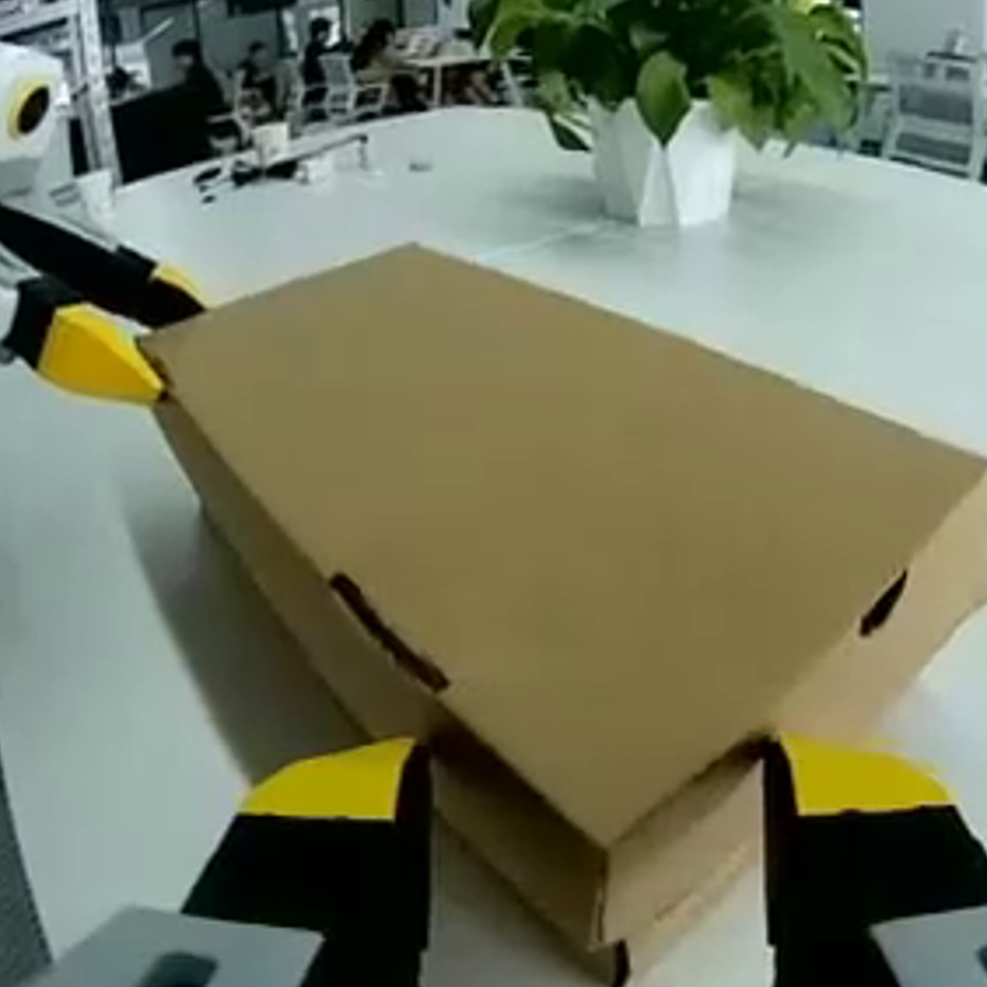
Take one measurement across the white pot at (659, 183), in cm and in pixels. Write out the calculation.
Physical span: about 13.5 cm
Opposite edges: (596, 164), (733, 164)
Span in the image = 733 - 596 = 137 px
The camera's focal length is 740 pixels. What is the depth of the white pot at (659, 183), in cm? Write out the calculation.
Depth = focal length * physical span / span in the image = 740 * 13.5 / 137 = 72.9 cm
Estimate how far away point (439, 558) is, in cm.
14.6
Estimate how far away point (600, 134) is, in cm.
68.2
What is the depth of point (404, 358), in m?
0.230
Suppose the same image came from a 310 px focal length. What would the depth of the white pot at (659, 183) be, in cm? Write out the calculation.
Depth = focal length * physical span / span in the image = 310 * 13.5 / 137 = 30.5 cm
